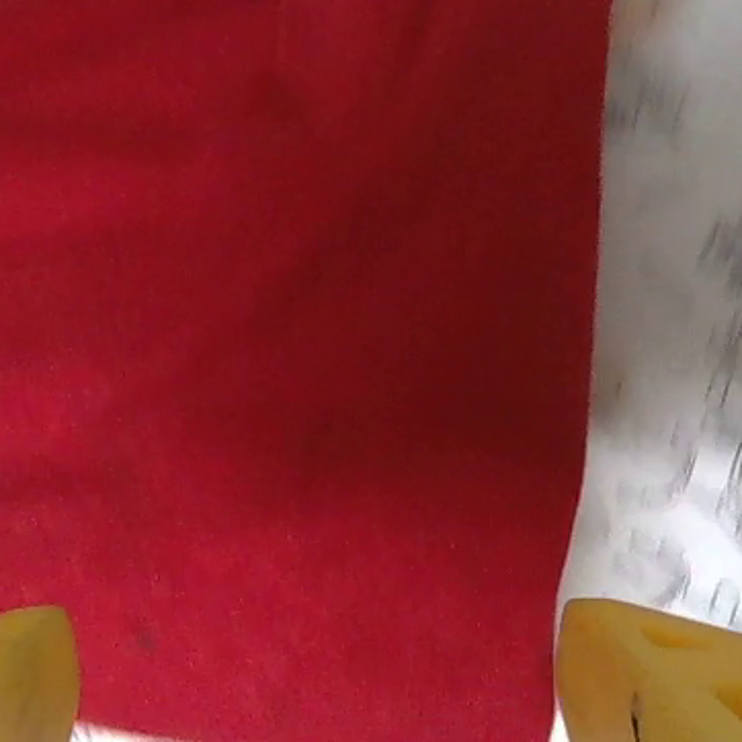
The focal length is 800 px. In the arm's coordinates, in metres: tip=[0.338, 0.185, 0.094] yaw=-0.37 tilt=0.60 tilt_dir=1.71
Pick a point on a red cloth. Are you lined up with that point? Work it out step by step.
Red cloth: at (148, 296)
Spot straight below the gripper: (419, 543)
Error right in the image ≈ -0.053 m
Error up in the image ≈ 0.050 m
Image right, in the arm's axes = (cos(yaw), sin(yaw)) = (cos(-0.37), sin(-0.37)) = (0.932, -0.362)
Image up, in the arm's axes = (-sin(yaw), cos(yaw)) = (0.362, 0.932)
Move = error right × image right + error up × image up = -0.053 × (0.932, -0.362) + 0.050 × (0.362, 0.932) = (-0.031, 0.066) m
Goal = tip + move = (0.338, 0.185) + (-0.031, 0.066) = (0.307, 0.251) m
Length of the move = √((-0.031)² + 0.066²) = 0.073 m
Lined up (within 0.02 m)? 0.073 ≥ 0.02, so no
